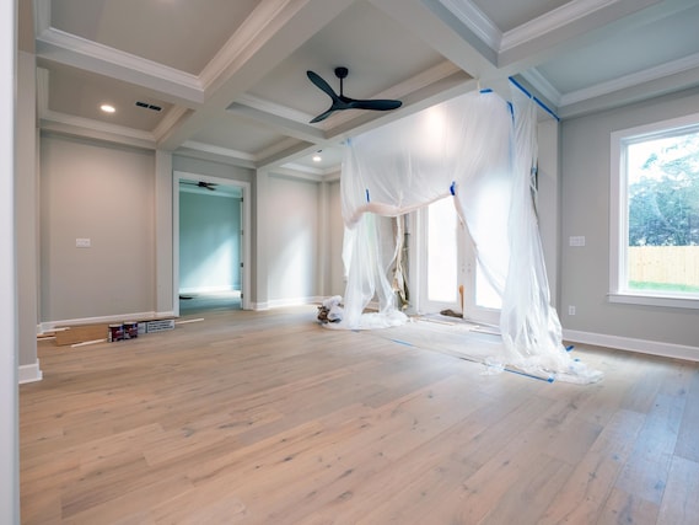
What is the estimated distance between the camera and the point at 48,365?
3.12 meters

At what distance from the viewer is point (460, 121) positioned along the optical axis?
3411 millimetres

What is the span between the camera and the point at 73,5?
259 cm

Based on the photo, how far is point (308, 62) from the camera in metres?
3.27

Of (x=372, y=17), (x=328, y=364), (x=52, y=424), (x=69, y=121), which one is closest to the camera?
(x=52, y=424)

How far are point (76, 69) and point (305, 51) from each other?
2.09 meters

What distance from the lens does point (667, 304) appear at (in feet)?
11.1

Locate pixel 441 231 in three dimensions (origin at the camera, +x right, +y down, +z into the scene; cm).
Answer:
(147, -49, 539)

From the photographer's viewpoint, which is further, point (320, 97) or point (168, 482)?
point (320, 97)

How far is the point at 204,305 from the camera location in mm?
7022

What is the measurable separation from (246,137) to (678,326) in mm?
5866

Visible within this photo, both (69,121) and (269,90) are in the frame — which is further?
(69,121)

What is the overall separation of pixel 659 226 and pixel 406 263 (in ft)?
10.7

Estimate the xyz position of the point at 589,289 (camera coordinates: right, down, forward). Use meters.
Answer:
(2.73, 0.31, 3.84)

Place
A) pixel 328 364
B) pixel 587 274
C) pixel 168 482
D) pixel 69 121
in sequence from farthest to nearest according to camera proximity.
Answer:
pixel 69 121 > pixel 587 274 > pixel 328 364 > pixel 168 482

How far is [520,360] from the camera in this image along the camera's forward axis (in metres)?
3.05

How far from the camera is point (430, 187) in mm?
3628

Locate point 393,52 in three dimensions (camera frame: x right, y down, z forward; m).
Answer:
(0.41, -1.94, 3.12)

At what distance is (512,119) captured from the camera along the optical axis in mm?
3270

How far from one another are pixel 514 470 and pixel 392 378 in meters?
1.28

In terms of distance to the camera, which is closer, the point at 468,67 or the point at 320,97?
the point at 468,67

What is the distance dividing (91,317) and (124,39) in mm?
3858

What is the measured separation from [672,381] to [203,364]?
3.97m
